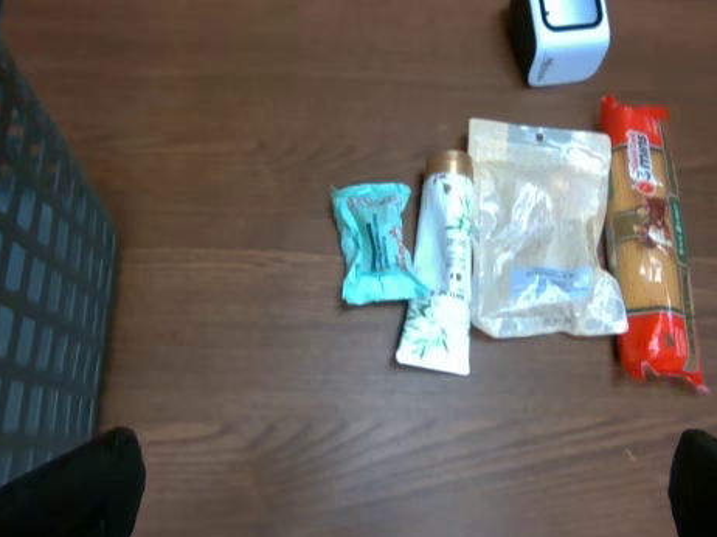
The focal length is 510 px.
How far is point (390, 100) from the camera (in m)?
0.562
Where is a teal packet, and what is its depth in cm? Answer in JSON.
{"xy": [368, 205], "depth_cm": 48.4}
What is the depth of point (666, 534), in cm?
45.0
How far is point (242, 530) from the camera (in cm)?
41.4
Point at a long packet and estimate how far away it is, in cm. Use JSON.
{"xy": [647, 241], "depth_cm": 49.5}
